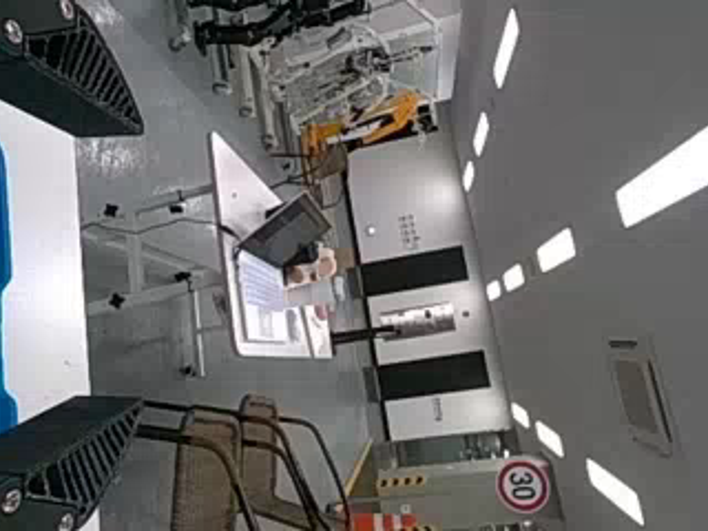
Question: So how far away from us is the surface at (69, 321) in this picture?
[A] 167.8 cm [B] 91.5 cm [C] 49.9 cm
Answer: [C] 49.9 cm

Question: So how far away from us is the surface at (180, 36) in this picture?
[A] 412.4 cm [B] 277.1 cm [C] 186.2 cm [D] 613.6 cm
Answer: [B] 277.1 cm

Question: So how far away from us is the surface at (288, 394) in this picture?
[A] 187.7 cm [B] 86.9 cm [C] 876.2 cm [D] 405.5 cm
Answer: [D] 405.5 cm

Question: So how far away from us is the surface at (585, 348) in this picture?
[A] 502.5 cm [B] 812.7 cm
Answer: [A] 502.5 cm

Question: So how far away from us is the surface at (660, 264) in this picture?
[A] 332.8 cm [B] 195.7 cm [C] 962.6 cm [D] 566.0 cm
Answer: [A] 332.8 cm

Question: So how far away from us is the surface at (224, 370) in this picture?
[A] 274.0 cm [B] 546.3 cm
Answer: [A] 274.0 cm

